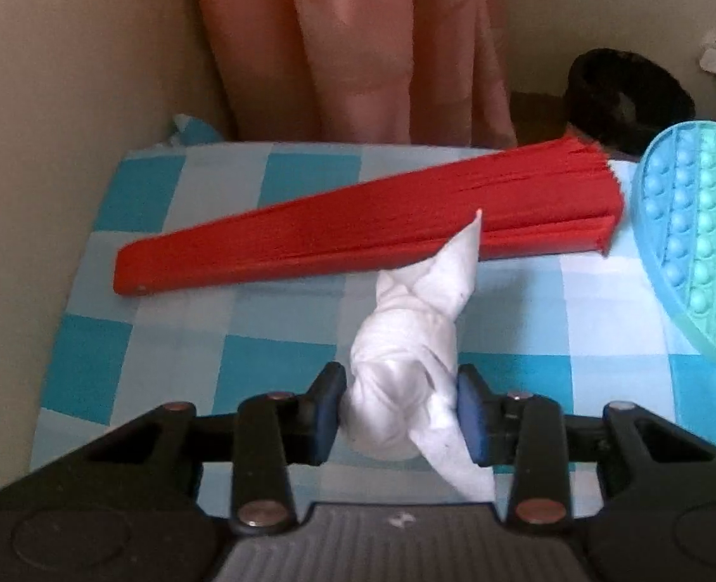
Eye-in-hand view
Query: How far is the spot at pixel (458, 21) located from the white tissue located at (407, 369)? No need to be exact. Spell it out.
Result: Thirty-five centimetres.
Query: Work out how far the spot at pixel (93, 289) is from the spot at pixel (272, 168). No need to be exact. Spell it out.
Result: Thirteen centimetres.
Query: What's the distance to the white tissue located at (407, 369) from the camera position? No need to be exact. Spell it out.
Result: Fourteen centimetres.
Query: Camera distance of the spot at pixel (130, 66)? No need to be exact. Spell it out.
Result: Twenty-eight centimetres.
